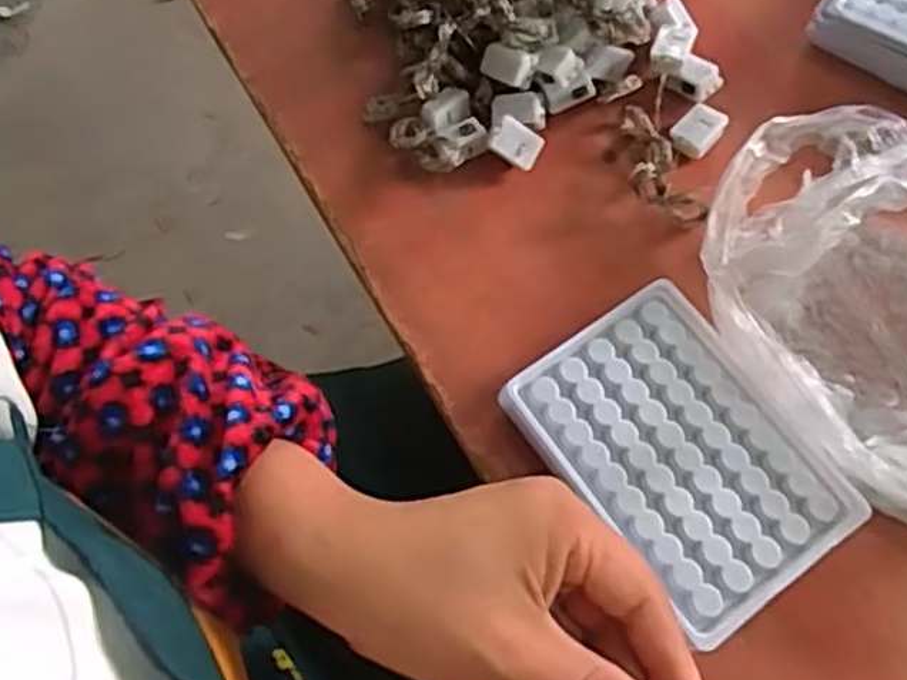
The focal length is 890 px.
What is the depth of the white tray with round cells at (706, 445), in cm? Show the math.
Edge pixels: (577, 334), (790, 586)
Actual span ≈ 14.5 cm
Span in the image = sqrt((790 - 577)^2 + (586 - 334)^2) = 330 px
Distance from the camera = focal length * actual span / span in the image = 890 * 14.5 / 330 = 39.1 cm
